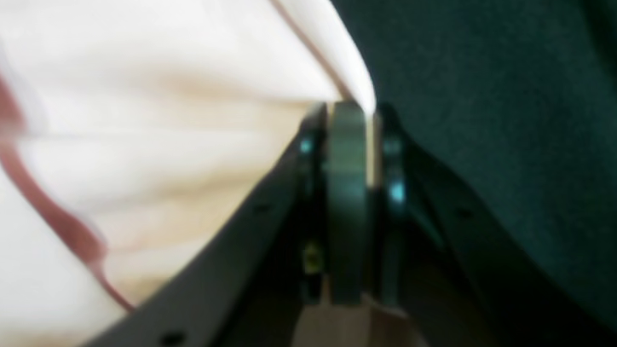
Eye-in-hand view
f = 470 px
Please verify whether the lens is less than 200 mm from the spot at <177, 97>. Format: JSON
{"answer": true}
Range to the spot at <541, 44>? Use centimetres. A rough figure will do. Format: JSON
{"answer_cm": 12}
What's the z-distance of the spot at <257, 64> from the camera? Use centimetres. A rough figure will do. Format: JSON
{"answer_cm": 11}
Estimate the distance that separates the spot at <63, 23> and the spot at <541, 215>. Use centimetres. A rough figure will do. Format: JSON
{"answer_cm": 13}
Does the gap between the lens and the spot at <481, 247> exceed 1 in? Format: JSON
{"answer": true}
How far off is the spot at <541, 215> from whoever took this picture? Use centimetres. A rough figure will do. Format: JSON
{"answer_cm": 12}
